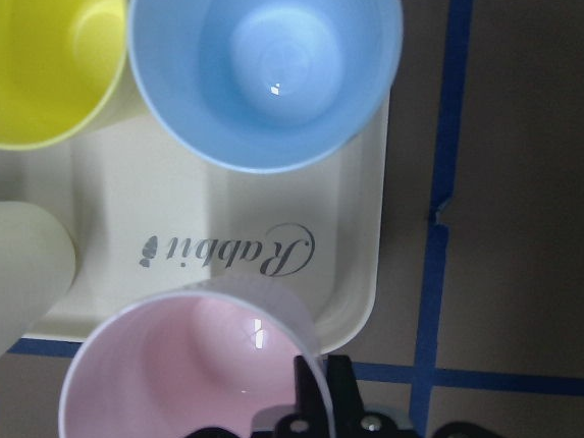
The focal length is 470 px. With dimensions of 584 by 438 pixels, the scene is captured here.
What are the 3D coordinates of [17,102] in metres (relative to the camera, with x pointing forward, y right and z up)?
(0.175, -0.103, 0.044)

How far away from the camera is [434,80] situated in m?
0.212

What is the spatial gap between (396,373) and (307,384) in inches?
4.78

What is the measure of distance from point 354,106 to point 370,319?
123 millimetres

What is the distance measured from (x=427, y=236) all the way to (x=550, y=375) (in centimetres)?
9.5

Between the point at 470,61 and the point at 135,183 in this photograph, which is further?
the point at 135,183

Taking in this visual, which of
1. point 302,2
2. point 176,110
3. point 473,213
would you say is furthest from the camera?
point 473,213

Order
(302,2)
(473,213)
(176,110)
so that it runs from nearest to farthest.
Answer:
(176,110)
(302,2)
(473,213)

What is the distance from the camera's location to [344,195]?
0.223 metres

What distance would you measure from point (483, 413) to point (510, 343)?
0.040 meters

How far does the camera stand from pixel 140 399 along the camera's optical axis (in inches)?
6.93

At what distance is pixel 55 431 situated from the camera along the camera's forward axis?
0.870 feet

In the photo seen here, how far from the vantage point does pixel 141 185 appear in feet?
0.757

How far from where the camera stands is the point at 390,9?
5.09 inches

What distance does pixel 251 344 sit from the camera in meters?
0.214

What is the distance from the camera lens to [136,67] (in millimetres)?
135

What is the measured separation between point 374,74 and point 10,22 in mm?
142

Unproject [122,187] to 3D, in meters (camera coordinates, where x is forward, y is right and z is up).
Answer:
(0.232, -0.083, 0.015)

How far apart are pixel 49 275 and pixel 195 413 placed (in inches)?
3.57

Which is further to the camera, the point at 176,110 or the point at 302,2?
the point at 302,2

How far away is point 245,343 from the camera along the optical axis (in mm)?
214

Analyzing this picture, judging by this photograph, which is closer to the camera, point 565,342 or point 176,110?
point 176,110

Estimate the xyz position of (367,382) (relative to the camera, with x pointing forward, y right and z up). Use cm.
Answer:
(24.6, 3.9, -8.5)
